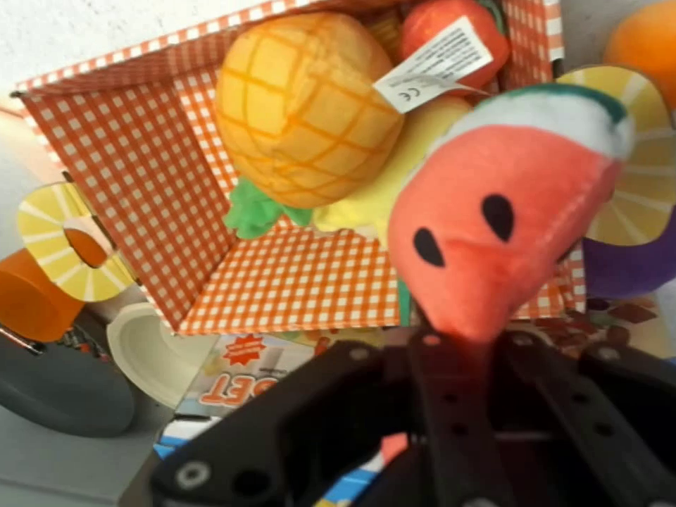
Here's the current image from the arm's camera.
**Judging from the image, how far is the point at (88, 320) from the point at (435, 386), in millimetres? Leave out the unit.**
496

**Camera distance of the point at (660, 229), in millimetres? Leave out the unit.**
205

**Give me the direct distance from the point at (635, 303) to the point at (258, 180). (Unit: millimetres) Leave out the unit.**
251

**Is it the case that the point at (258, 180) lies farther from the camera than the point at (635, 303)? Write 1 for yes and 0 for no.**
0

